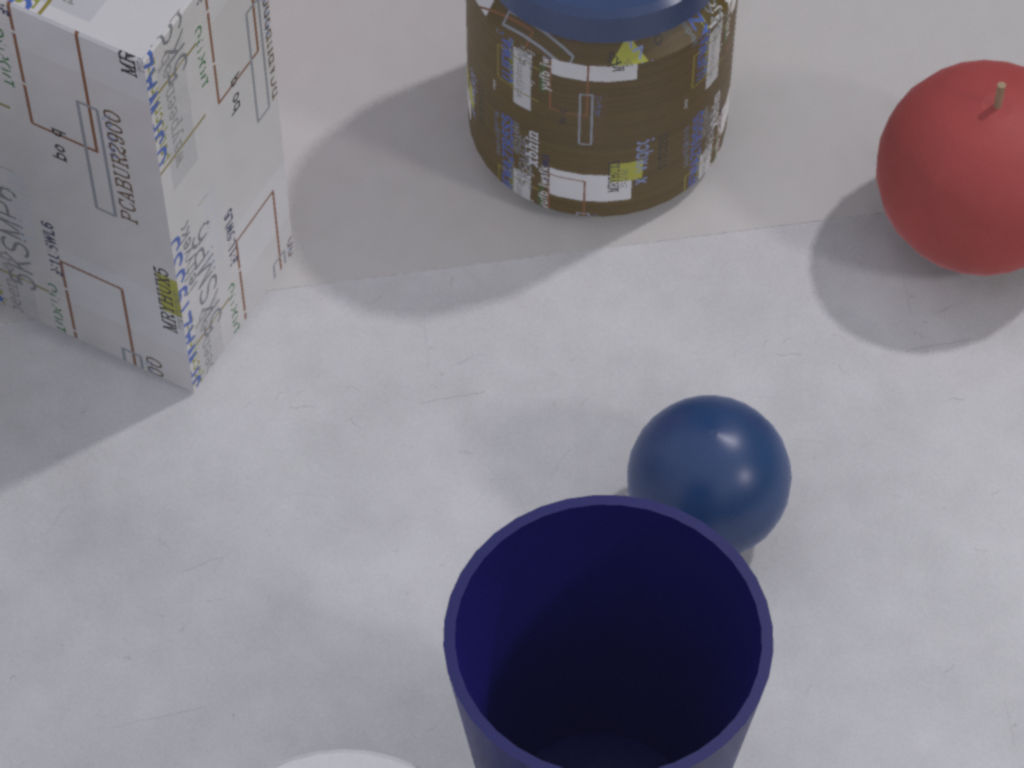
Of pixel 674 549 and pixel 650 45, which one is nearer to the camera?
pixel 674 549

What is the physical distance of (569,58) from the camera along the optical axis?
0.956m

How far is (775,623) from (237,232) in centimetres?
20.1

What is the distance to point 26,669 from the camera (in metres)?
0.936

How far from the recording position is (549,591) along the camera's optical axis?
86.2 cm

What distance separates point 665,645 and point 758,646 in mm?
62

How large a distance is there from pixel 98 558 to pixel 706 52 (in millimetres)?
240

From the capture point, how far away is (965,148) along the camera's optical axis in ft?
3.173

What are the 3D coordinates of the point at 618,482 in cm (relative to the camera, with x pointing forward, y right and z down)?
(97.1, 3.3, 3.0)

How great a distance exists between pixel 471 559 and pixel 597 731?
0.112 metres

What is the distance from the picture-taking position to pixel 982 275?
0.998 metres

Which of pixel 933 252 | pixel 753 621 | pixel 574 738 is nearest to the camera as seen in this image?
pixel 753 621

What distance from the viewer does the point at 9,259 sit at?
981 mm

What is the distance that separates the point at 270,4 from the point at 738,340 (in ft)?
0.674

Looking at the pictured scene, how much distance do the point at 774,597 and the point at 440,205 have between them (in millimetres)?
177

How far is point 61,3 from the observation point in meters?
0.864

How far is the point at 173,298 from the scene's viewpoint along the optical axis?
94.8 cm

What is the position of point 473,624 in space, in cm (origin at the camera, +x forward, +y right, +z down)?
(83.8, -1.0, 6.3)

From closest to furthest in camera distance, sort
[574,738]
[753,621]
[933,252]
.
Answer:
[753,621]
[574,738]
[933,252]

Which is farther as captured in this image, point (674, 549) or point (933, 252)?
point (933, 252)

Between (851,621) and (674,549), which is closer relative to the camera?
(674,549)

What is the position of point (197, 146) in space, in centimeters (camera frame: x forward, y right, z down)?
(91.1, -9.0, -6.8)

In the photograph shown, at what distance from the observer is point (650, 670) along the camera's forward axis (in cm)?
89.0
